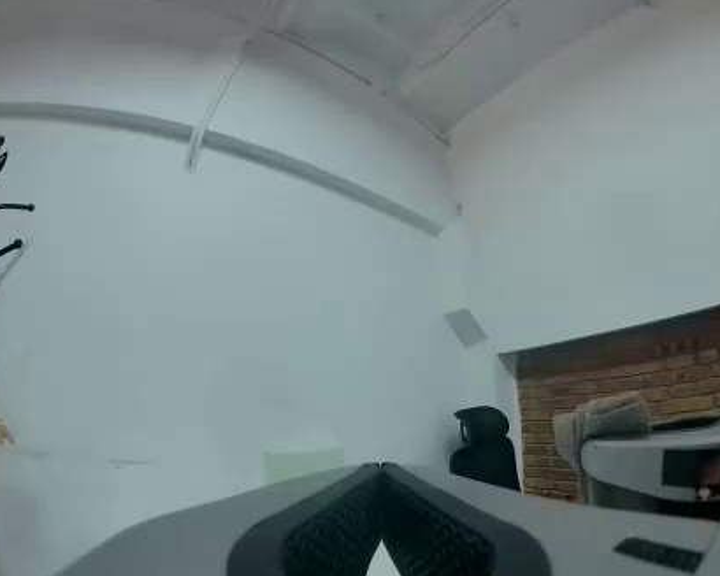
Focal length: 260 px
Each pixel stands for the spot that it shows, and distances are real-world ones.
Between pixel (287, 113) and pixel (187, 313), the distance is 104.5 centimetres.
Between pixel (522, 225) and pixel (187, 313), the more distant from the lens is pixel (522, 225).
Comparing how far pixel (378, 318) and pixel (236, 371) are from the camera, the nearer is pixel (236, 371).
